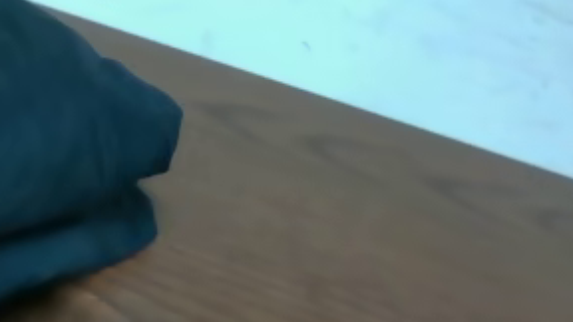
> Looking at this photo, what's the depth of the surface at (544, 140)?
Maybe 62.8 centimetres.
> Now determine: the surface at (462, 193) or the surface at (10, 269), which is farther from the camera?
the surface at (462, 193)
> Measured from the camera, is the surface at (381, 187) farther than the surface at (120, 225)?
yes
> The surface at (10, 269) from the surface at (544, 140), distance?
They're about 51.5 centimetres apart.
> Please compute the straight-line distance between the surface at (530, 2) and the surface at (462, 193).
Around 17.2 centimetres, point to point.
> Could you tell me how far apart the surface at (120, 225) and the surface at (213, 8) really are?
Estimated: 30.0 centimetres.
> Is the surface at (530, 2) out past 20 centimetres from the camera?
yes
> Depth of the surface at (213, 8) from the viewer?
Somewhere near 57.7 centimetres.
